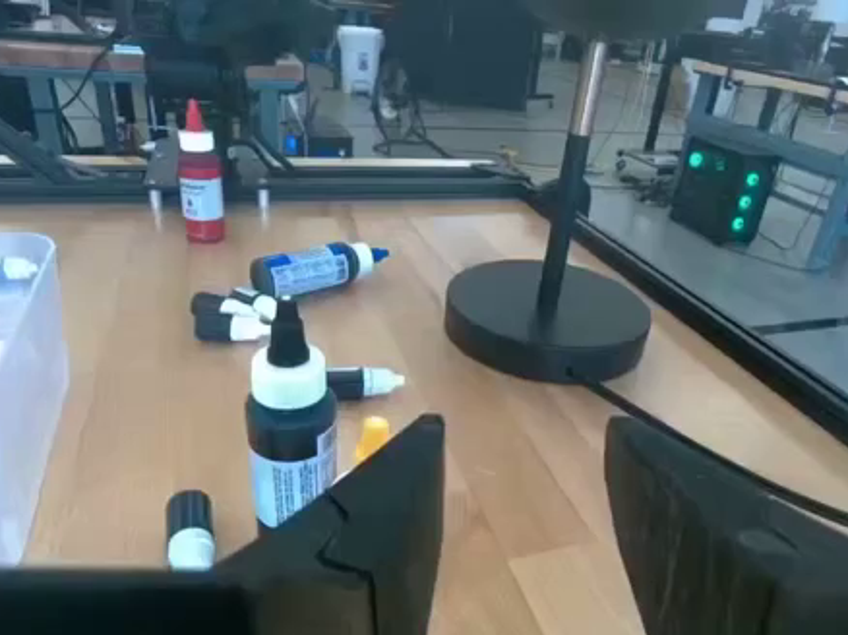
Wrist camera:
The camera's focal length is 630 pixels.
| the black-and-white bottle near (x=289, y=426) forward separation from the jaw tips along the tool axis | 109 millimetres |
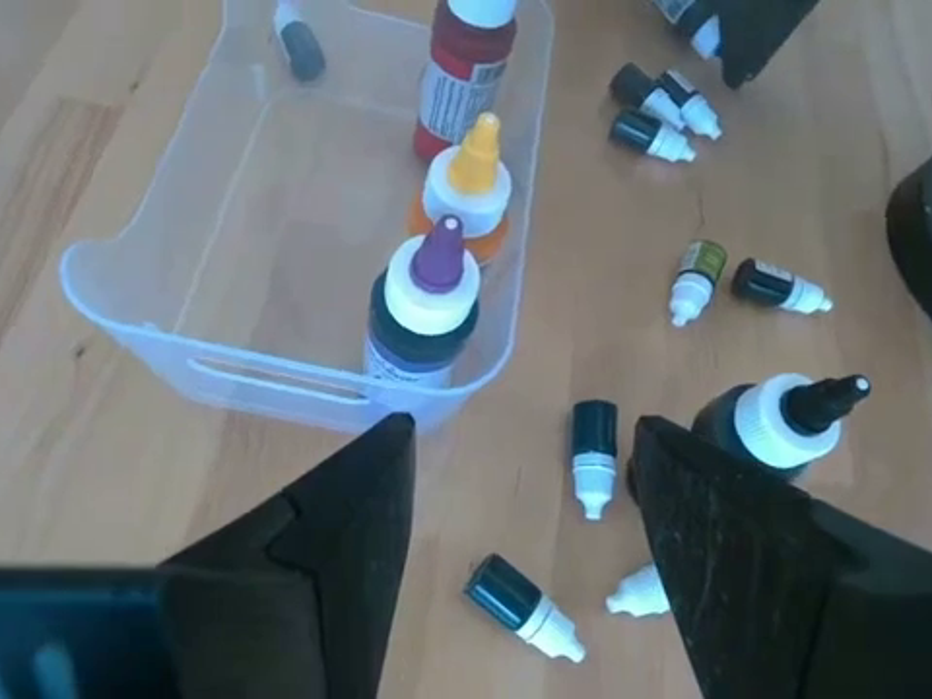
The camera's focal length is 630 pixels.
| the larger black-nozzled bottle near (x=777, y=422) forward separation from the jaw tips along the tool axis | 74 millimetres |
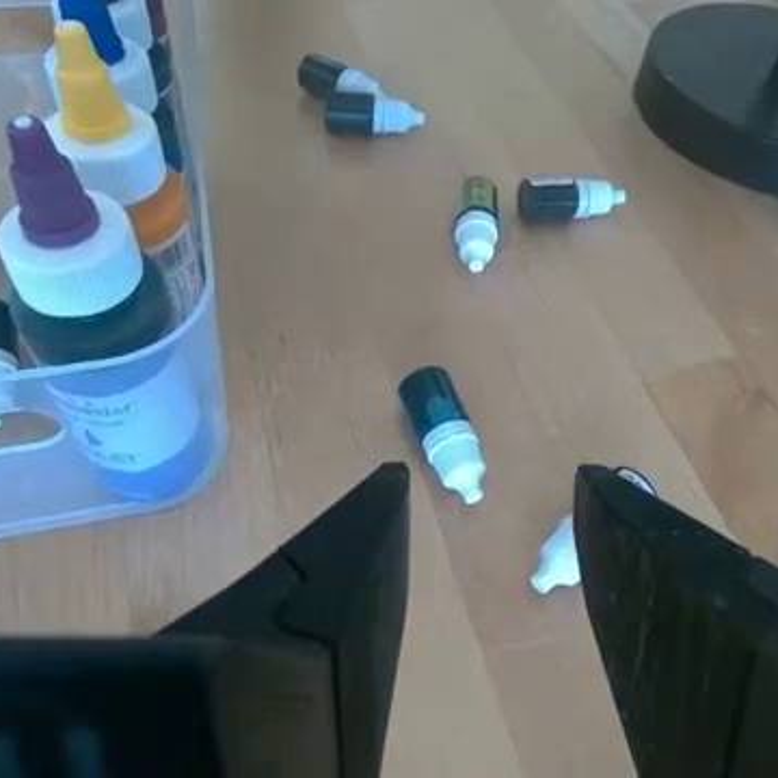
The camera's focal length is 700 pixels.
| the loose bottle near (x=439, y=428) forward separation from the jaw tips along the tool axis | 113 millimetres |
